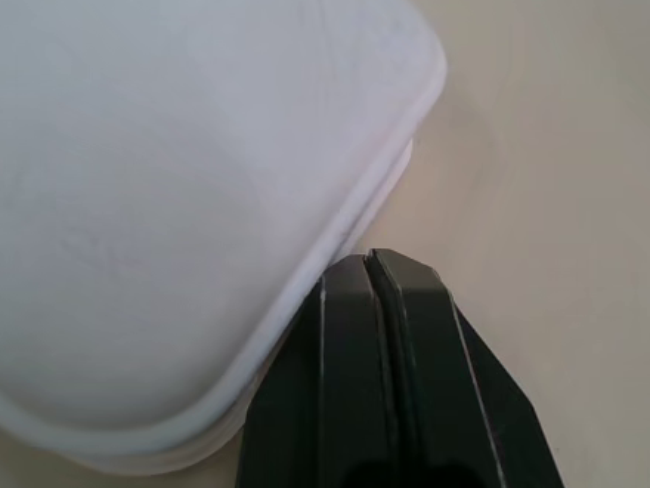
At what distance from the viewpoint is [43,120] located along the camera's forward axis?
0.276 ft

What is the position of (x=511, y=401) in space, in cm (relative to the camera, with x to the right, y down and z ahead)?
(2.0, 1.7, 6.2)

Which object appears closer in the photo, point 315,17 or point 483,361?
point 483,361

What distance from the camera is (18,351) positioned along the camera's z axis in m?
0.070

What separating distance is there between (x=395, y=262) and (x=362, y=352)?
1.9cm

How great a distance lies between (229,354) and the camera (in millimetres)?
74

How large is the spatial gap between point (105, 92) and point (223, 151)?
21 mm

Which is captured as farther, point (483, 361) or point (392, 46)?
point (392, 46)

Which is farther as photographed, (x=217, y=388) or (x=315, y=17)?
(x=315, y=17)

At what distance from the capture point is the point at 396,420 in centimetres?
6.1

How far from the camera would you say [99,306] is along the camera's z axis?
7.3 centimetres

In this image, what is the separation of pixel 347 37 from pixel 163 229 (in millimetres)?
48

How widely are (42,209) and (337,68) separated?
0.167ft

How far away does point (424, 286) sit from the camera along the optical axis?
0.071m

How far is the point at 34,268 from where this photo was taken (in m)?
0.074

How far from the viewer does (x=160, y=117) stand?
8.8 cm

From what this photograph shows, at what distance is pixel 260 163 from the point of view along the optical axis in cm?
8.7

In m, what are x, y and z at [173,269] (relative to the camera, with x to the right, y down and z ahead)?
(-0.020, 0.003, 0.077)

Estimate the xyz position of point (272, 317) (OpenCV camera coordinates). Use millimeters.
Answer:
(-7, 10, 77)

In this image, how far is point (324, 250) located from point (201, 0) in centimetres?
5.2
